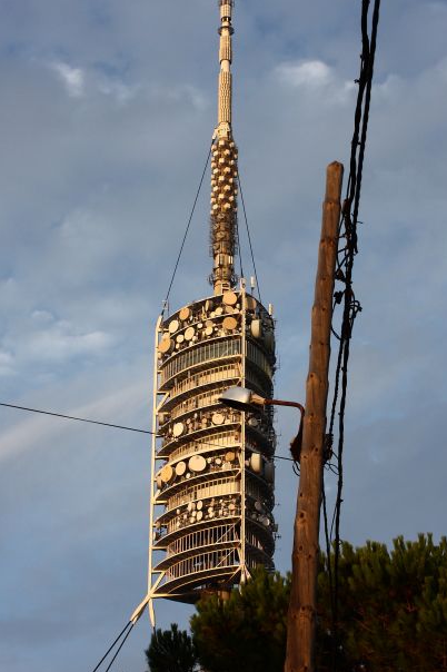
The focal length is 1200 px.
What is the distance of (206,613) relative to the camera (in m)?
33.6

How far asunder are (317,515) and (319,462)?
665mm

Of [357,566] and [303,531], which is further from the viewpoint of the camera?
[357,566]

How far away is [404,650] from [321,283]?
1783 centimetres

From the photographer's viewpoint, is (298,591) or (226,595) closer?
(298,591)

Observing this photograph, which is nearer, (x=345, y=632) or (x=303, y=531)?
(x=303, y=531)

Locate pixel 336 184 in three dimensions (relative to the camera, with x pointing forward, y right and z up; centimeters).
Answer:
(1536, 144, 194)

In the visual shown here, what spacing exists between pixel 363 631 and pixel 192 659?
5343 millimetres

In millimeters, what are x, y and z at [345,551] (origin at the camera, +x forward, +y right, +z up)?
(33273, 3363, -5942)

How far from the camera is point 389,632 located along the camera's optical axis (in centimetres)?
3047

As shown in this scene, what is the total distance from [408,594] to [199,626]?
6073 mm

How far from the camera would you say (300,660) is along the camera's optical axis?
1315cm

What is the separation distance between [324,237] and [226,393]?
2631 millimetres

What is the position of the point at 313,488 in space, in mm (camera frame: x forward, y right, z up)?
(13897, 1033, -1764)

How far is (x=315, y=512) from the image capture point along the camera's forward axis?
1375cm

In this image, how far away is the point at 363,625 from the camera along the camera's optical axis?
31342mm

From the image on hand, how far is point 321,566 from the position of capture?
35.4m

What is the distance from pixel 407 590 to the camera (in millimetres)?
31274

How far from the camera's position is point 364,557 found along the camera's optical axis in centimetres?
3208

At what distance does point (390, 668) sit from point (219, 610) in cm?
544

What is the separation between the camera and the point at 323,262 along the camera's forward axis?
14.9 meters
